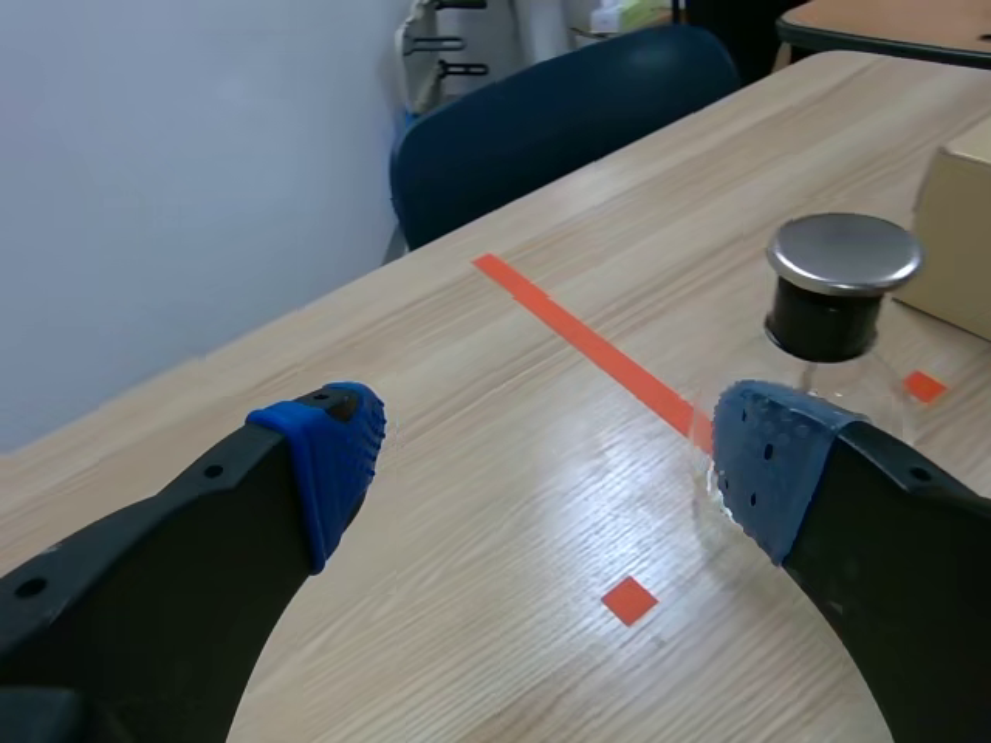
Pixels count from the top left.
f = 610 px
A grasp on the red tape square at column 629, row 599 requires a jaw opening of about 18 millimetres.
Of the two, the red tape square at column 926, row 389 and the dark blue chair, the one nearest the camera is the red tape square.
